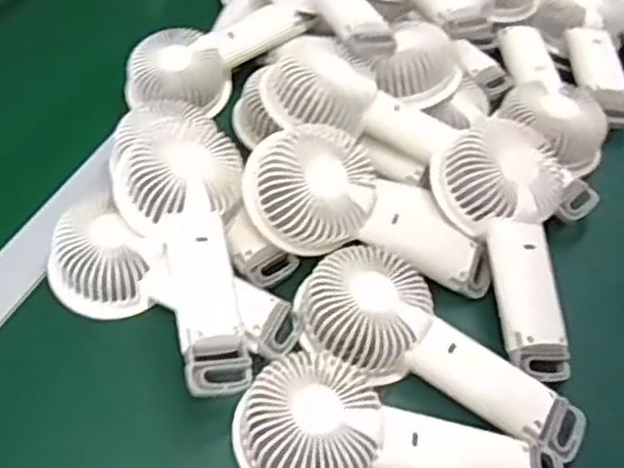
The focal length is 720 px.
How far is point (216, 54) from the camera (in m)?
0.619
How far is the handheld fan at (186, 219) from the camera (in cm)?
47.8
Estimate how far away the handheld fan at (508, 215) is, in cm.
50.0
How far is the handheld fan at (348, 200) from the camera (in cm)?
51.2
